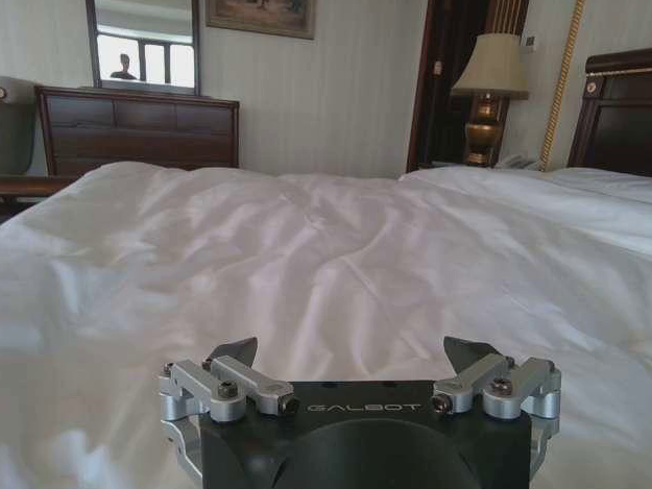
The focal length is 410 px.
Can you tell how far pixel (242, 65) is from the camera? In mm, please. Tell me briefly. Pixel (242, 65) sits 3094 millimeters from the camera.
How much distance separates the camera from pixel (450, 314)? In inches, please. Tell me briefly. The distance between the lens and pixel (450, 314) is 17.8 inches.
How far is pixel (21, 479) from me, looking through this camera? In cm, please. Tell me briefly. Pixel (21, 479) sits 22.4 centimeters from the camera.
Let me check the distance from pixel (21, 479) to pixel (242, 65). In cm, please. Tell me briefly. The actual distance between pixel (21, 479) and pixel (242, 65) is close to 325.7 centimeters.
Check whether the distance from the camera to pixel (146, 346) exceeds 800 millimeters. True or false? false
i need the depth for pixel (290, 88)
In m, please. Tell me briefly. Pixel (290, 88) has a depth from the camera of 3.254 meters.
